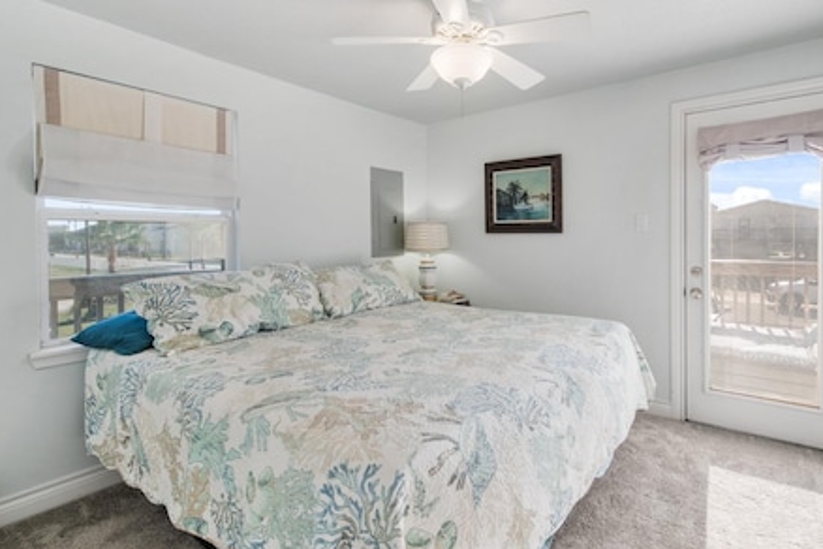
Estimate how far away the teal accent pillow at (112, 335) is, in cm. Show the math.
Endpoints: (74, 342), (145, 319)
Physical span: about 34.7 cm
Apparent span = sqrt((145 - 74)^2 + (342 - 319)^2) = 75 px
Focal length: about 440 px
Depth = focal length * physical span / apparent span = 440 * 34.7 / 75 = 203.6 cm
